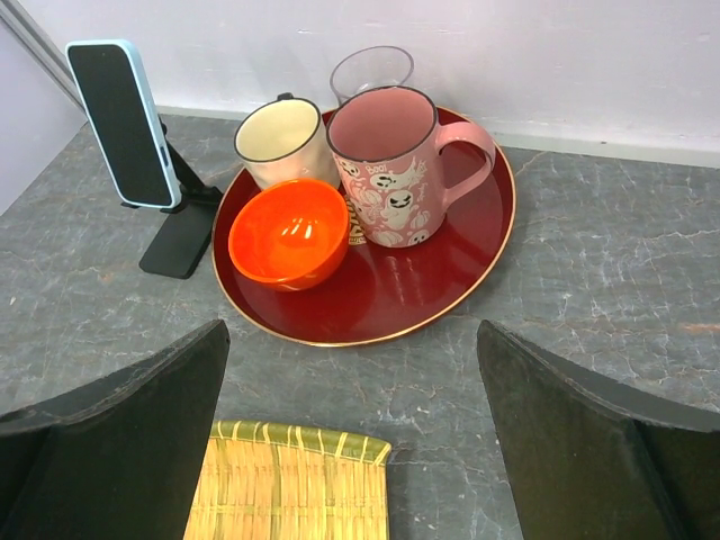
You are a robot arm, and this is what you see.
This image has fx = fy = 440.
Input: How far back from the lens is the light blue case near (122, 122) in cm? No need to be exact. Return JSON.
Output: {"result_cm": 39}
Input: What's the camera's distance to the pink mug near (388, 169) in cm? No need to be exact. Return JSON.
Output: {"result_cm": 32}
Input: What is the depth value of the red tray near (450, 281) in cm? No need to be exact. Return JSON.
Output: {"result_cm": 38}
